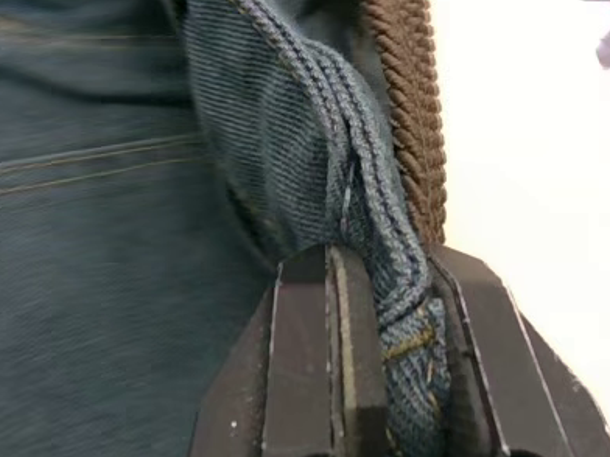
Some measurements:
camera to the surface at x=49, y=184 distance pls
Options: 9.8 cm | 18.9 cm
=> 18.9 cm
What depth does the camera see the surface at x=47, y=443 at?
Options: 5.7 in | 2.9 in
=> 5.7 in
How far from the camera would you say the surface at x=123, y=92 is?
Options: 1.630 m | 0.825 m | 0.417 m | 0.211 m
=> 0.211 m
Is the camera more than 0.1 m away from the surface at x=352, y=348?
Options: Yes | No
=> No
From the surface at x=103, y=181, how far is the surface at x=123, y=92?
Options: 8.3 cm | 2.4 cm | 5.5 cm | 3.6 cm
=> 3.6 cm
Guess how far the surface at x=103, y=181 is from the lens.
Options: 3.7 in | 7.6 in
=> 7.6 in
